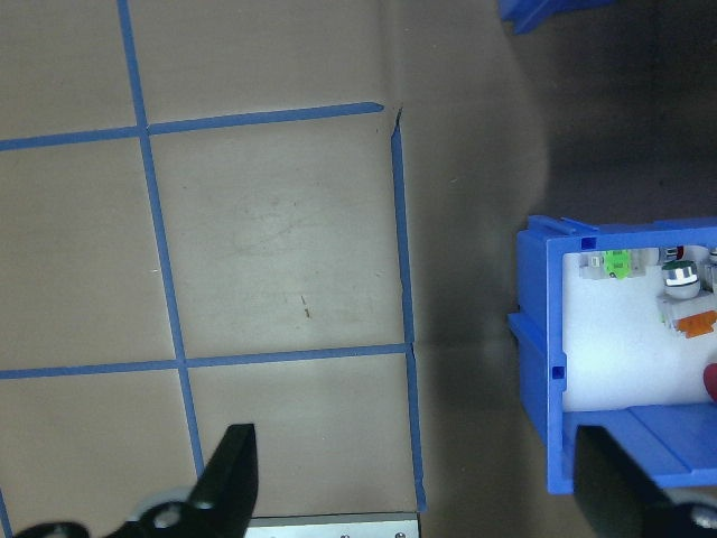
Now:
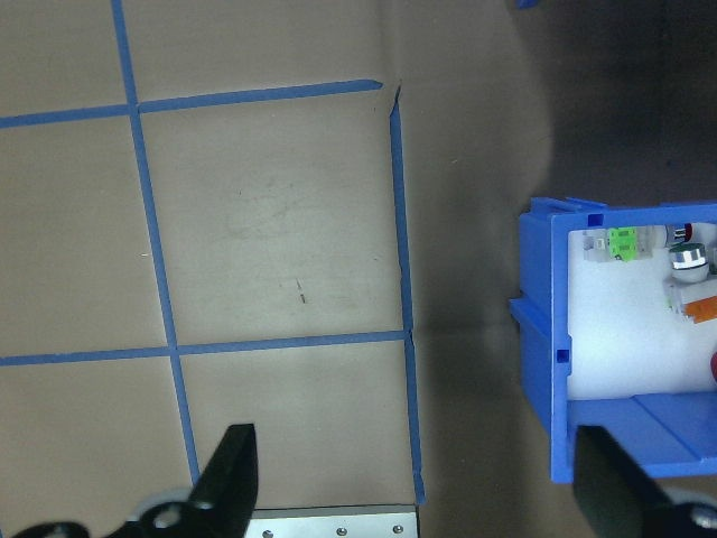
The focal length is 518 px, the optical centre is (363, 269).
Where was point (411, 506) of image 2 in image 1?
[413, 513]
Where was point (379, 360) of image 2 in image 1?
[381, 372]
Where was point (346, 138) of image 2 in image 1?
[349, 158]
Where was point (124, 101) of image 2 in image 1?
[134, 123]
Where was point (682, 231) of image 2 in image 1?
[674, 250]
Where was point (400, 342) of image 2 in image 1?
[401, 355]
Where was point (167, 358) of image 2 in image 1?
[175, 370]
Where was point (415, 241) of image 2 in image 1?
[416, 258]
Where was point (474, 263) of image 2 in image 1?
[473, 279]
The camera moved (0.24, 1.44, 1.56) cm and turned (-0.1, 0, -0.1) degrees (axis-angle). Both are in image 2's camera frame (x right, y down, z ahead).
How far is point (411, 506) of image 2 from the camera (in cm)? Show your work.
In image 1: (413, 513)
Lens distortion: small
Corrected for the turn = (413, 513) rotated by (0.1, 0, 0.1) degrees = (413, 512)
Parallax in y = 512 − 506 = 6 px, too small to triangulate
Estimated depth ≈ 55.2 cm
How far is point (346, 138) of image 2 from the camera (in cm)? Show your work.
In image 1: (349, 158)
Lens distortion: small
Corrected for the turn = (349, 158) rotated by (0.1, 0, 0.1) degrees = (349, 157)
Parallax in y = 157 − 138 = 19 px
Pixels from centre = 157 − 269 = -112 px
Depth = (focal length × move down − pixels from centre × move ahead) / parallax = (518 × 1.44 − (-112) × 1.56) / 19 = (745.92 − (-174.72)) / 19 = 920.64 / 19 = 48.5 cm
